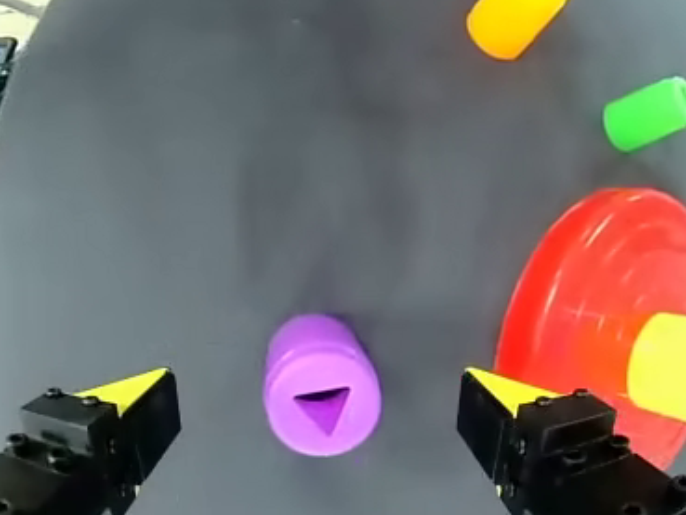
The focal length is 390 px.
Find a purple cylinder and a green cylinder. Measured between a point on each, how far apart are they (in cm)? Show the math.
Purple cylinder: pixel (320, 376), depth ≈ 9.3 cm
Green cylinder: pixel (634, 125), depth ≈ 14.7 cm
Gap across the image ≈ 17.8 cm
Depth gap = 14.7 − 9.3 = 5.4 cm
Distance = √(gap across the image² + depth gap²) = √(17.8² + 5.4²) = 18.6 cm
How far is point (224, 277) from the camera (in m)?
0.145
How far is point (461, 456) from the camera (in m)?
0.148
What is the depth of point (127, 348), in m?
0.139
